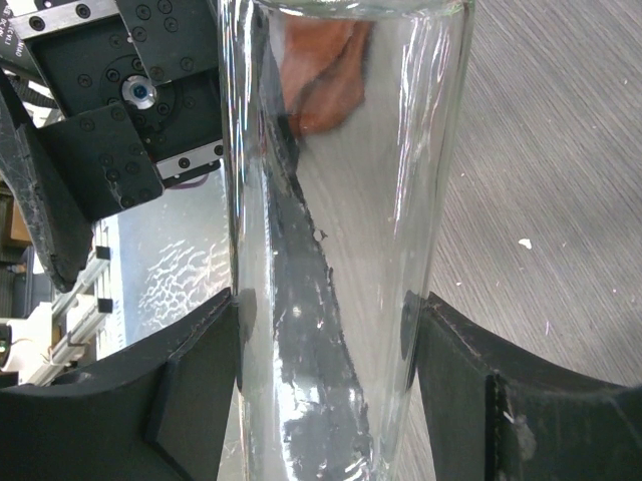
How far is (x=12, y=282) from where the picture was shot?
368.7 centimetres

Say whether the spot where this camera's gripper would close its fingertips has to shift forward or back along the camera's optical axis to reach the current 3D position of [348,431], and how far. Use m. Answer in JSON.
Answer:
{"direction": "back", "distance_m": 0.035}

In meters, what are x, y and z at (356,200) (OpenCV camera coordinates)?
(0.008, -0.008, 0.093)

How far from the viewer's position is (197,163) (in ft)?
0.78

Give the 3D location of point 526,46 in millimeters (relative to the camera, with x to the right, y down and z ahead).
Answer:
(170, -161, 353)

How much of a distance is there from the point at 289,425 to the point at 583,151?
302 mm

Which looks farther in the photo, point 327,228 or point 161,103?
point 161,103

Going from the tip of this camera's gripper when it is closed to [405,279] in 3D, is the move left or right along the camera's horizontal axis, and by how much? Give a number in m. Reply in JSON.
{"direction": "right", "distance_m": 0.019}

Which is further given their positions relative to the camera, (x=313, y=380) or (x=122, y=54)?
(x=122, y=54)

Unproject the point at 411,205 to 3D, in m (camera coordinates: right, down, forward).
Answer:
(0.020, -0.008, 0.097)

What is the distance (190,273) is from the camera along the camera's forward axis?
655 millimetres

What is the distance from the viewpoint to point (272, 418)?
0.377ft

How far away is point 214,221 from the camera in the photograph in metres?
0.63

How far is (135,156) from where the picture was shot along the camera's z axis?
0.716 feet

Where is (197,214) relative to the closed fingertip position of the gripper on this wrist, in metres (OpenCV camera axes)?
(-0.190, -0.059, 0.519)

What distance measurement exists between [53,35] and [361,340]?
200 millimetres

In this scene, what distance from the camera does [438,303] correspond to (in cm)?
12.7

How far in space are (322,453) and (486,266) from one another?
0.27 m

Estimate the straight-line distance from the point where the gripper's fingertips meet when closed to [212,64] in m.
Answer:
0.14

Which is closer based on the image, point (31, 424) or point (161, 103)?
point (31, 424)

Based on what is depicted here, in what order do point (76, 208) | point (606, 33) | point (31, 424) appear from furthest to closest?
point (606, 33) > point (76, 208) > point (31, 424)

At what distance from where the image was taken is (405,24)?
0.08 m

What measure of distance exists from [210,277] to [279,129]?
553 millimetres

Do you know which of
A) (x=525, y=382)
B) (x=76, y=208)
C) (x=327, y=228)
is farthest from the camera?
(x=76, y=208)

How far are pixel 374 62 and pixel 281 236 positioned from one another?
41 mm

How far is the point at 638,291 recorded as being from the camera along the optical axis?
0.891ft

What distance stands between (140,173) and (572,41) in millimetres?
327
